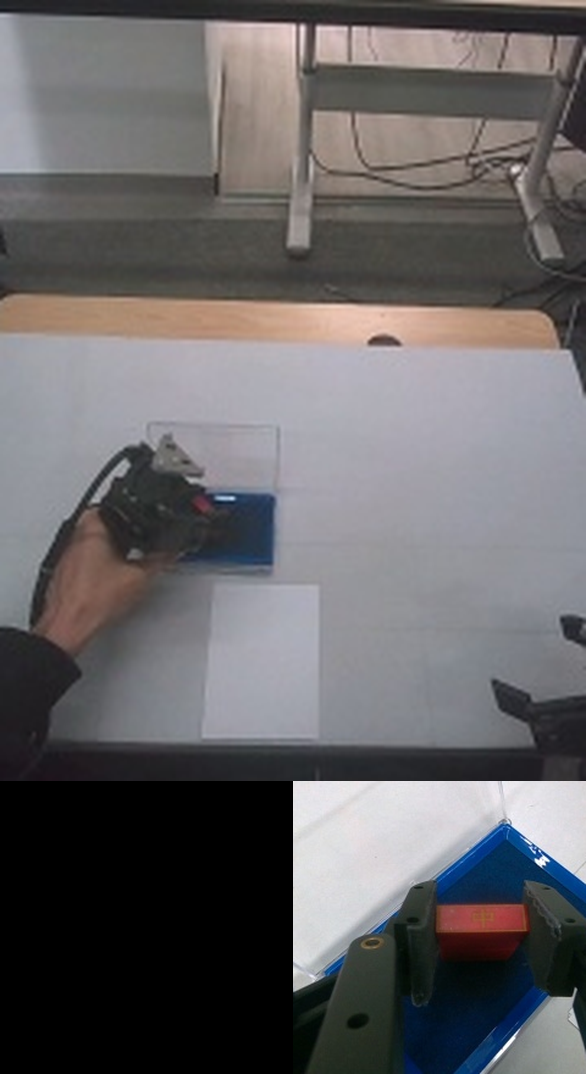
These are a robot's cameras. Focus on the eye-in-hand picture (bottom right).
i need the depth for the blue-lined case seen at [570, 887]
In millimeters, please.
Maybe 139 mm.

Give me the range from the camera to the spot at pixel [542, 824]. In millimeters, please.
Roughly 172 mm.

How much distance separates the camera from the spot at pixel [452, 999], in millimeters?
Looks like 124 mm.

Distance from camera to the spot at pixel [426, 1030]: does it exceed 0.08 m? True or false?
true

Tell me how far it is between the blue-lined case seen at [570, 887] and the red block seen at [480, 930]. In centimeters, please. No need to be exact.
Straight line: 7 cm.

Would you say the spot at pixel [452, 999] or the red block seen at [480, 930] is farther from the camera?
The spot at pixel [452, 999], I'd say.

